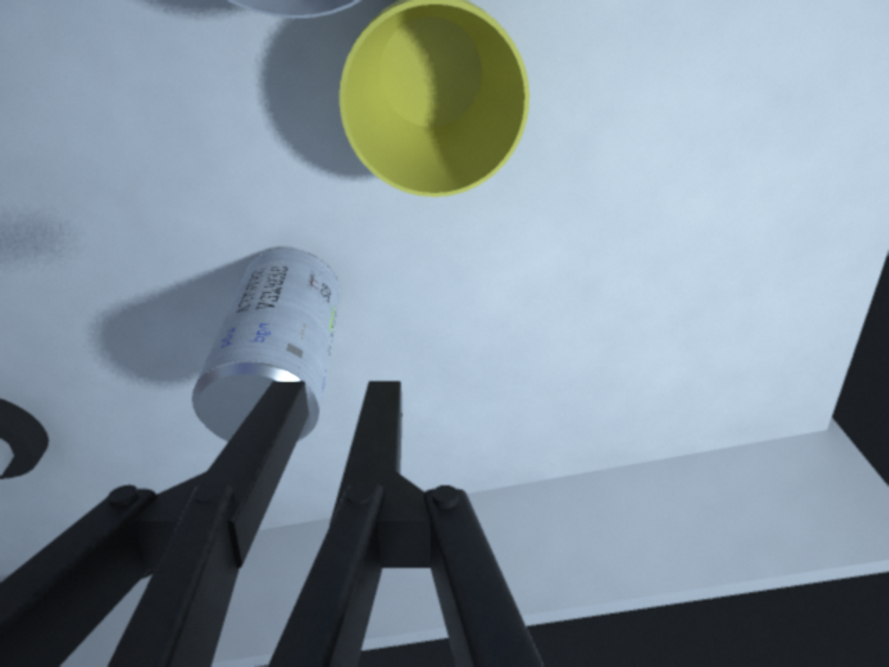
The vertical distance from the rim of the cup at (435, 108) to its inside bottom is 62 millimetres.
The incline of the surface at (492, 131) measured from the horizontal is 78°.
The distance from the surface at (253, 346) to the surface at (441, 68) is 181 millimetres.
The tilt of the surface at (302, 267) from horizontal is 90°.
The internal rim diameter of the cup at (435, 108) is 83 millimetres.
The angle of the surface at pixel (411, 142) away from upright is 21°.
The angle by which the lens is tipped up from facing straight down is 39°.
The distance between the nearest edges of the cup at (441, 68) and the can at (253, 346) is 93 millimetres.
